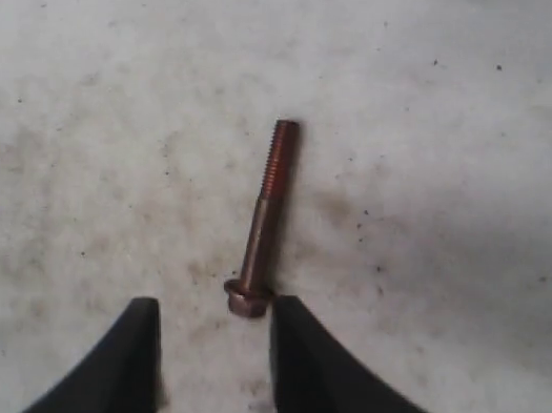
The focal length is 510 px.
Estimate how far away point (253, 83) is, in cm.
19.9
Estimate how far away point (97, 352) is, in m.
0.090
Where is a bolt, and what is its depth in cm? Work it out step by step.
Pixel: (249, 293)
Edges: (241, 316), (299, 133)
Span in the image = √((299 − 241)² + (316 − 133)²) = 192 px
Actual span ≈ 7.3 cm
Depth = focal length × actual span / span in the image = 510 × 7.3 / 192 = 19.4 cm
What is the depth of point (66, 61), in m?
0.232
